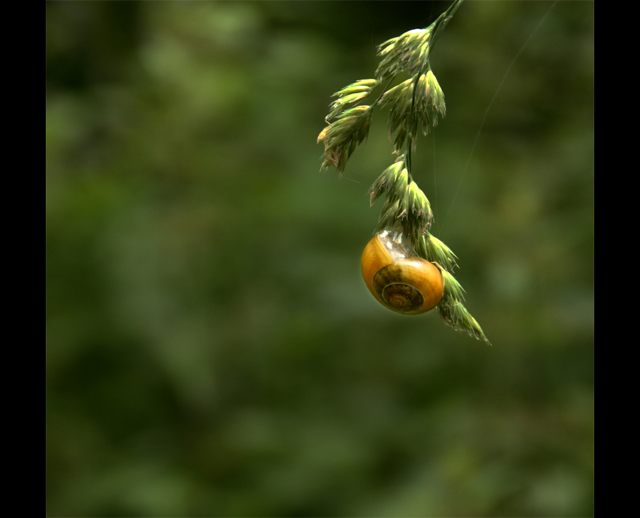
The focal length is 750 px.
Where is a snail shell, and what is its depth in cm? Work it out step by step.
Location: (400, 276)
Edges: (367, 244), (433, 307)
Apparent size = sqrt((433 - 367)^2 + (307 - 244)^2) = 91 px
Actual size: about 1.9 cm
Depth = focal length * actual size / apparent size = 750 * 1.9 / 91 = 15.7 cm
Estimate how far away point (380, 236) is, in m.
0.16
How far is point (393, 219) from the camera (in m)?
0.15
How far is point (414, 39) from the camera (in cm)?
14.2
